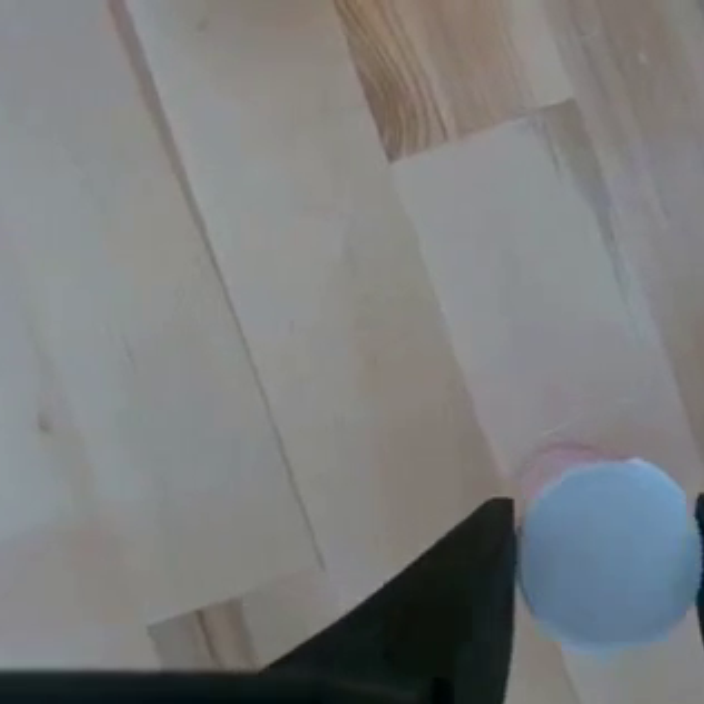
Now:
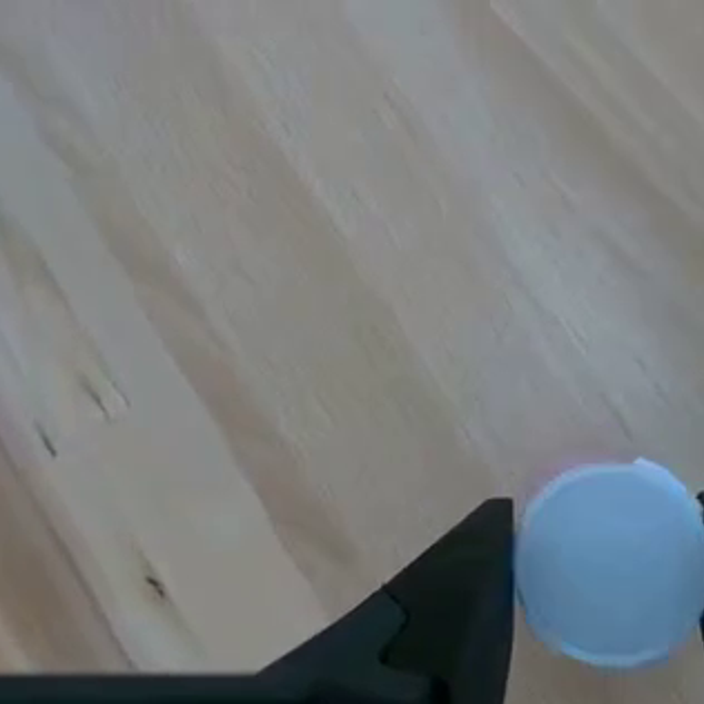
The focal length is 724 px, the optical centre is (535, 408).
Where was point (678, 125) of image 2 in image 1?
out of view
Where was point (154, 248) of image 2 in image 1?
out of view
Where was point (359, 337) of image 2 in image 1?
out of view
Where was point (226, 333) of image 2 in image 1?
out of view
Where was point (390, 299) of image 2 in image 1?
out of view
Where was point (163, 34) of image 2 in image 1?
out of view
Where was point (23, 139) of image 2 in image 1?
out of view
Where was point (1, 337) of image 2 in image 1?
out of view
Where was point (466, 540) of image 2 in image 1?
on the gripper
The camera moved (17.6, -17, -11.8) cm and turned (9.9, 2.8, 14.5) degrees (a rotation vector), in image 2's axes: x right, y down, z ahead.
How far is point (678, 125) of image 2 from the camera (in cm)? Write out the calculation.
Match in image 1: out of view, so can't triangulate
Depth by eye ~ 16.7 cm
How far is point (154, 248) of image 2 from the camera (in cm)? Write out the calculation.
Match in image 1: out of view, so can't triangulate
Depth by eye ~ 16.2 cm
